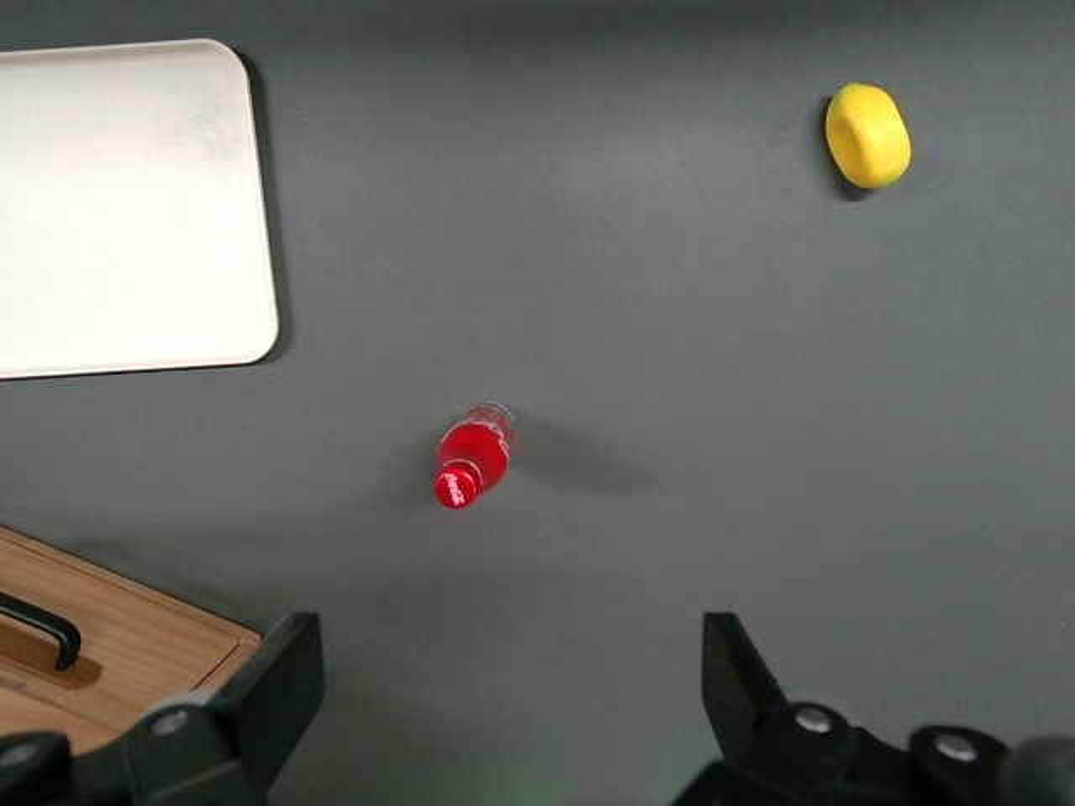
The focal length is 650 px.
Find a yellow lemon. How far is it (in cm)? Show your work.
Pixel: (867, 135)
Edges: (845, 86), (887, 185)
Span in pixels = √((887 − 845)² + (185 − 86)²) = 108 px
True span ≈ 8.5 cm
Distance from the camera = focal length × true span / span in pixels = 650 × 8.5 / 108 = 51.2 cm
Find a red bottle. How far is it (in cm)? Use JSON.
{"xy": [471, 457], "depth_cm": 43.3}
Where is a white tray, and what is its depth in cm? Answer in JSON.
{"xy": [126, 202], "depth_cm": 55.3}
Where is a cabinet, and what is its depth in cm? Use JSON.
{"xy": [118, 647], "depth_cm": 53.5}
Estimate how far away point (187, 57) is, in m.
0.535
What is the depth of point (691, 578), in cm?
60.7
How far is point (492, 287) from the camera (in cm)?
56.5
